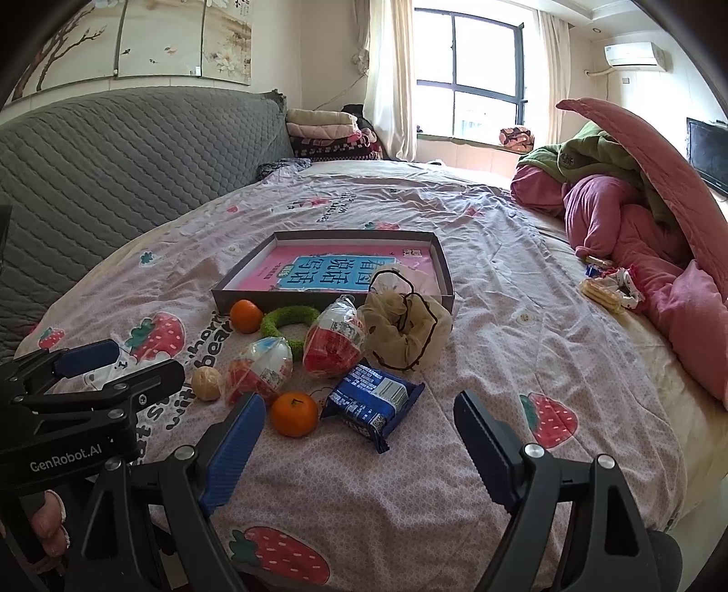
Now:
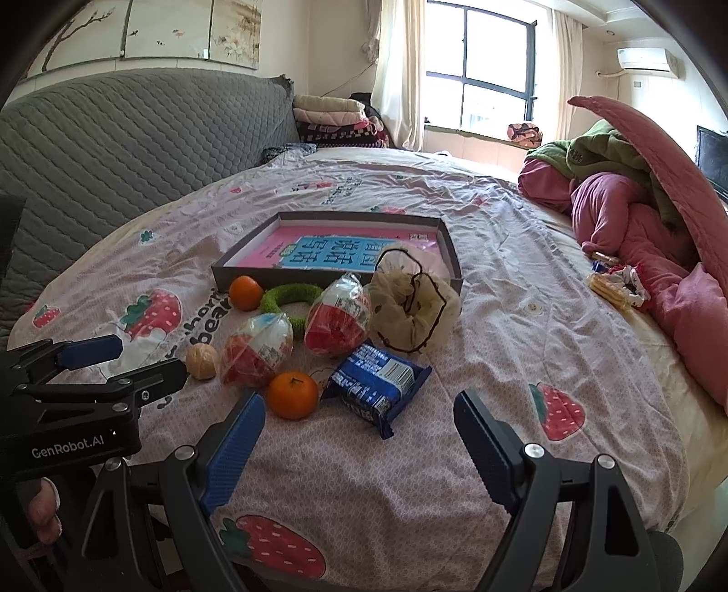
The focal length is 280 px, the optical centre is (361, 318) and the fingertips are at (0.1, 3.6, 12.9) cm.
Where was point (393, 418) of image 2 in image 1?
[388, 434]
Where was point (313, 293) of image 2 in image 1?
[310, 315]
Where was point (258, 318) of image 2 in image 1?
[259, 342]
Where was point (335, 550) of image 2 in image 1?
[338, 557]
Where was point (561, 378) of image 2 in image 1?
[553, 387]
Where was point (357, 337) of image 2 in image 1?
[353, 358]
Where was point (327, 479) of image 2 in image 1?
[328, 492]
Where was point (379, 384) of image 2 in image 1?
[374, 402]
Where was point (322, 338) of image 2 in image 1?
[320, 360]
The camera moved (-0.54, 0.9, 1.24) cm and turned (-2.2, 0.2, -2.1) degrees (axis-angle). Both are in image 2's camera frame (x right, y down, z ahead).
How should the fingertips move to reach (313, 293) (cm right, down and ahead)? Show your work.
Same point in image 1: (310, 315)
Lens distortion: small
Without the rotation = (310, 315) rotated by (2.2, -0.2, 2.1) degrees = (309, 302)
Shift in y = 302 − 293 = 9 px, too small to triangulate
Depth by eye ≈ 28.8 cm
Right of the camera = (x − centre x) × depth / focal length = (313 − 361) × 28.8 / 280 = -4.9 cm
Down from the camera = (y − centre y) × depth / focal length = (293 − 318) × 28.8 / 280 = -2.6 cm
From the fingertips = (right, down, depth) − fingertips = (-4.9, -2.6, 28.8) − (0.1, 3.6, 12.9) = (-5.0, -6.2, 15.9) cm
Between the fingers? no
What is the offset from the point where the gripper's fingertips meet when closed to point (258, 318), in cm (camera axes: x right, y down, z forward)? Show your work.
Same point in image 1: (259, 342)
Lens distortion: small
Without the rotation = (259, 342) rotated by (2.2, -0.2, 2.1) degrees = (258, 327)
Shift in y = 327 − 318 = 9 px, too small to triangulate
Depth by eye ≈ 21.1 cm
Right of the camera ≈ -8.1 cm
Down from the camera ≈ 0.0 cm
From the fingertips = (right, down, depth) − fingertips = (-8.1, 0.0, 21.1) − (0.1, 3.6, 12.9) = (-8.2, -3.6, 8.2) cm
Between the fingers? no
